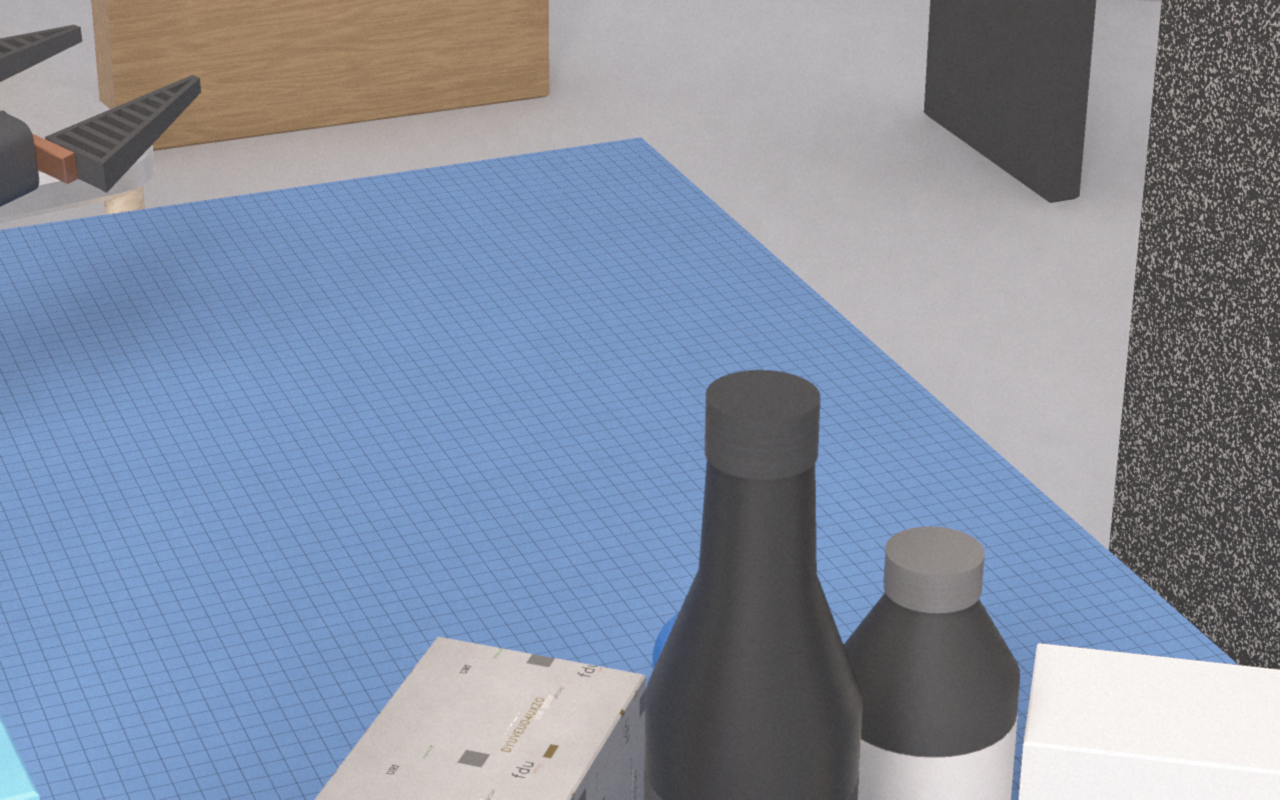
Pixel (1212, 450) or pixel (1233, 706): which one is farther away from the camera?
Pixel (1212, 450).
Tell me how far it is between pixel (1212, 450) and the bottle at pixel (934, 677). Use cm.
Around 86.8 cm.
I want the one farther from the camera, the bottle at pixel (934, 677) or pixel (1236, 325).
Pixel (1236, 325).
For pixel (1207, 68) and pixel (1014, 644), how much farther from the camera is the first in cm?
Around 54.5 cm.
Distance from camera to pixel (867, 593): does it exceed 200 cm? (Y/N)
N.
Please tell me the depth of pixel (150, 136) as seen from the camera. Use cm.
Around 104.5 cm.
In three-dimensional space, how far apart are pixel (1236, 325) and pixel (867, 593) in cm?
Around 60.1 cm.
